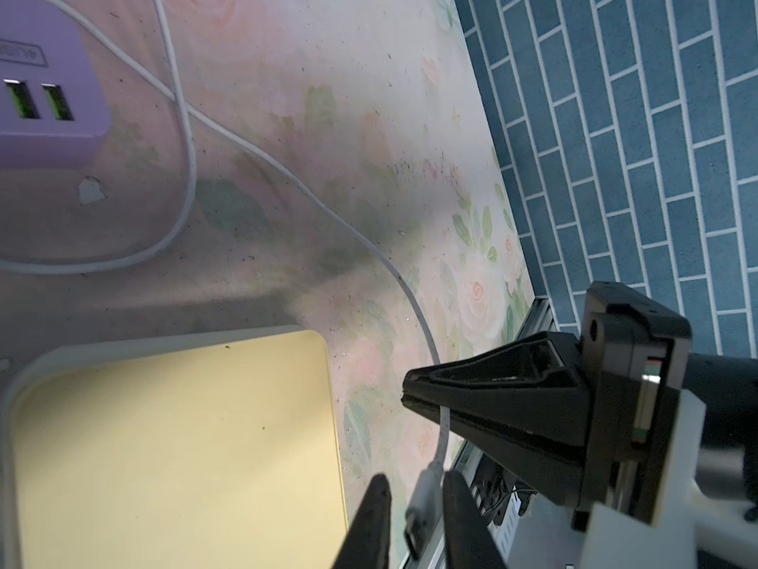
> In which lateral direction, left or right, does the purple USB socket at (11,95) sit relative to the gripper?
left
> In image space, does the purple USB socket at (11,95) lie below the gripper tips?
no
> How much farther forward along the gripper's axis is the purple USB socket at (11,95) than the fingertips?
0.075 m
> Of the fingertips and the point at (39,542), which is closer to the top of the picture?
the fingertips
